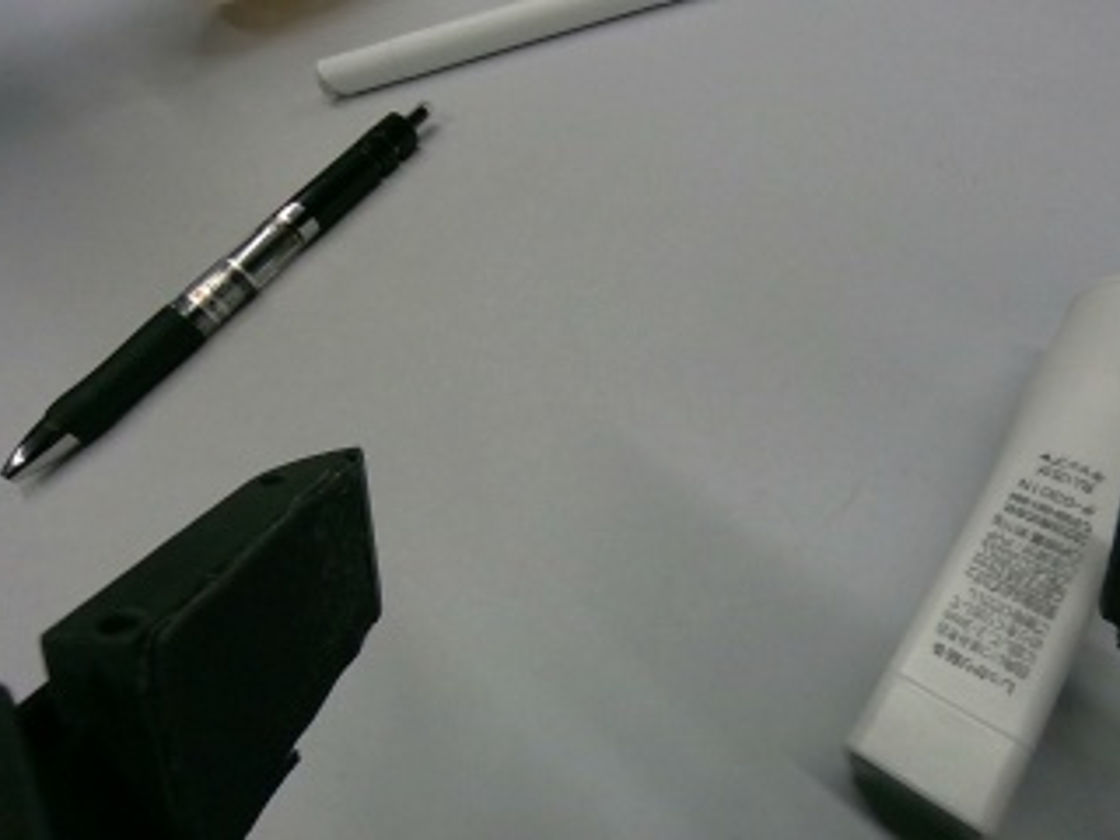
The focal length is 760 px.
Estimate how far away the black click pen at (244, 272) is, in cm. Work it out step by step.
Physical span ~ 14.5 cm
Edge pixels: (9, 478), (426, 114)
Span in pixels = sqrt((426 - 9)**2 + (478 - 114)**2) = 554 px
Depth = focal length * physical span / span in pixels = 760 * 14.5 / 554 = 19.9 cm
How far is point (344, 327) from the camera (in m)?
0.192
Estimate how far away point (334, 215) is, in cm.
21.6
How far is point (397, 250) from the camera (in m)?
0.205
